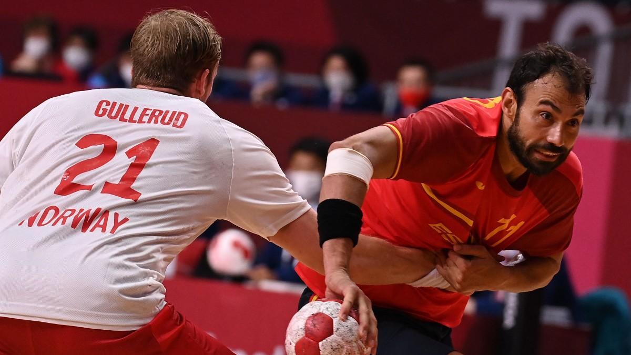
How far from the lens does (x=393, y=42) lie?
2516 centimetres

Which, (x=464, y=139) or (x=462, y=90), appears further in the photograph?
(x=462, y=90)

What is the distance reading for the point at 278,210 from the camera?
6.28 m

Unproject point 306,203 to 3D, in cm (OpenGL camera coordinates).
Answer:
(-3, -9, -649)

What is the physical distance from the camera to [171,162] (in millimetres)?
5898

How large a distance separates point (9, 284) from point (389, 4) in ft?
64.3

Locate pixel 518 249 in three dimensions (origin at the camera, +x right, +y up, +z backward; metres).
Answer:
(0.87, -0.31, -7.73)

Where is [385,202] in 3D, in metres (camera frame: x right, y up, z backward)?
(0.29, -0.10, -7.53)

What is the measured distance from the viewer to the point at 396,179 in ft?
22.2

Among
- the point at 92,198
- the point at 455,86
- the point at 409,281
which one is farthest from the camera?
the point at 455,86

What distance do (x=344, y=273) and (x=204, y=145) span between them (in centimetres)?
65

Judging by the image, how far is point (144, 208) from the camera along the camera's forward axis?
582 cm

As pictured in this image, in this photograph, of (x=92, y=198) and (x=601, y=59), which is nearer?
(x=92, y=198)

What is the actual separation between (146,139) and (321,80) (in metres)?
13.1

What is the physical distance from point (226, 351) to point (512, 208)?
1589 mm

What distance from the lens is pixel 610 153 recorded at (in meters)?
16.1

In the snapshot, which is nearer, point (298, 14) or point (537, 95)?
point (537, 95)

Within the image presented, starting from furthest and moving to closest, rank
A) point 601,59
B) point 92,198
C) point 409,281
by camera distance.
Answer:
point 601,59
point 409,281
point 92,198

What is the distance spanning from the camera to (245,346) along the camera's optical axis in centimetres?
1244

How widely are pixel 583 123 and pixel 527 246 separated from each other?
10896 mm

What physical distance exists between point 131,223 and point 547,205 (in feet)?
7.26

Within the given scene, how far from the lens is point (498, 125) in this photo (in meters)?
7.13

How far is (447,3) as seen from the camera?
24797mm
